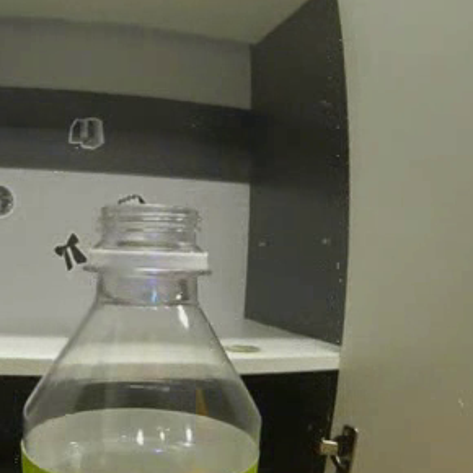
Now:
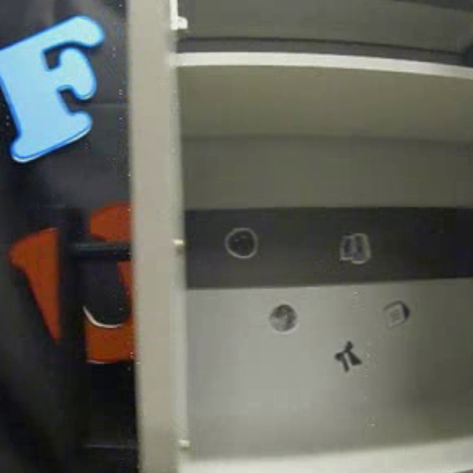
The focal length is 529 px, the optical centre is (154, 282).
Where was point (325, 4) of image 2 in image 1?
out of view
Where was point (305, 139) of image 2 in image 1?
[48, 23]
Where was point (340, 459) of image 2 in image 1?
[4, 338]
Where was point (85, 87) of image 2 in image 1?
out of view
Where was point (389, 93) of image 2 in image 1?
out of view
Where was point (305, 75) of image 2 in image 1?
out of view
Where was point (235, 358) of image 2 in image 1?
out of view
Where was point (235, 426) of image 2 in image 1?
out of view
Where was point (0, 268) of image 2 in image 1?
out of view
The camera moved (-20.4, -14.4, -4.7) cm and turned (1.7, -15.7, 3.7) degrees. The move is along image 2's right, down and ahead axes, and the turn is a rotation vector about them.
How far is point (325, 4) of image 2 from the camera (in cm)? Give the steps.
Same point in image 1: out of view, so can't triangulate
Depth by eye: about 56.0 cm
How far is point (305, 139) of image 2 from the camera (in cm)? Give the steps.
Same point in image 1: (48, 23)
Lens distortion: too large to triangulate
Depth by eye: about 69.8 cm
